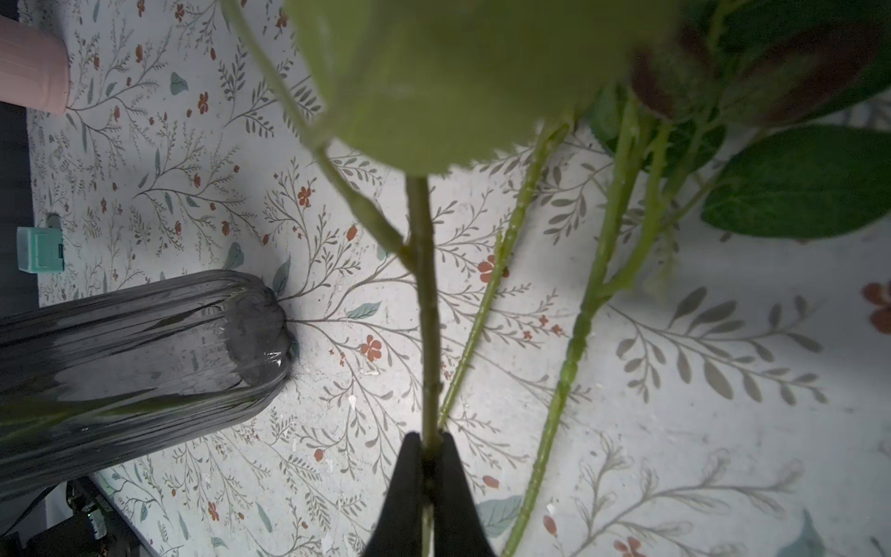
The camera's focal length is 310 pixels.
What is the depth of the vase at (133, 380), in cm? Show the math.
Actual span: about 8.7 cm
Endpoints: (107, 294), (156, 451)
Span in pixels = sqrt((156 - 107)^2 + (451 - 294)^2) = 164 px
Depth = focal length * actual span / span in pixels = 310 * 8.7 / 164 = 16.4 cm
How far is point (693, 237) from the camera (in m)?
0.117
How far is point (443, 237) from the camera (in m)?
0.166
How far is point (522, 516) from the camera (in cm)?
15.5
